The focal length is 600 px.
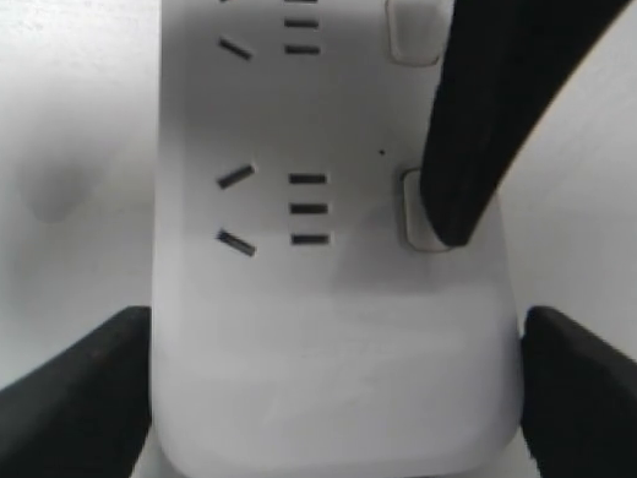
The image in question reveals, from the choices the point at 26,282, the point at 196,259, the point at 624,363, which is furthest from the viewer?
the point at 26,282

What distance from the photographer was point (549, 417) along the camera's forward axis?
0.109 metres

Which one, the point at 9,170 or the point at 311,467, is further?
the point at 9,170

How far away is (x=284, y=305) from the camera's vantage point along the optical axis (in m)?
0.115

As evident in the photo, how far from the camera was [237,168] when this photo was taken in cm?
12.2

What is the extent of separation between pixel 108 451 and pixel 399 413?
5.0 cm

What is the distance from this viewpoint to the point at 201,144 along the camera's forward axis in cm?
12.3

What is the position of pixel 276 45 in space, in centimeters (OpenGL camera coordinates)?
(-0.9, 4.2, -13.0)

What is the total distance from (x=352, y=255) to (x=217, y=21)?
59mm

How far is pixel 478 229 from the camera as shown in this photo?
124mm

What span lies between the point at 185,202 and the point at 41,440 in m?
0.052

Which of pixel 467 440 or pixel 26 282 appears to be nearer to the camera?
pixel 467 440

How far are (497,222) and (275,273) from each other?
0.159 ft

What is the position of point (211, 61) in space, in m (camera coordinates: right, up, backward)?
(-0.023, 0.038, -0.128)

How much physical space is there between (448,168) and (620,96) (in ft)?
0.326

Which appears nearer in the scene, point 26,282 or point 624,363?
point 624,363

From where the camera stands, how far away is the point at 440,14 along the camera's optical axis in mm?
137

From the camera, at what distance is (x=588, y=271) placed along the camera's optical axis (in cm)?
15.5

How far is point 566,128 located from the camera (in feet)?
0.537

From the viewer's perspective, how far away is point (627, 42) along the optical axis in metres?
0.173

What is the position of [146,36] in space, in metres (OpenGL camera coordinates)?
(-0.044, 0.052, -0.155)

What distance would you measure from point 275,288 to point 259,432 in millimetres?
26

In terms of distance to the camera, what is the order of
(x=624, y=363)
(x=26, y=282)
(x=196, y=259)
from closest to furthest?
(x=624, y=363) < (x=196, y=259) < (x=26, y=282)
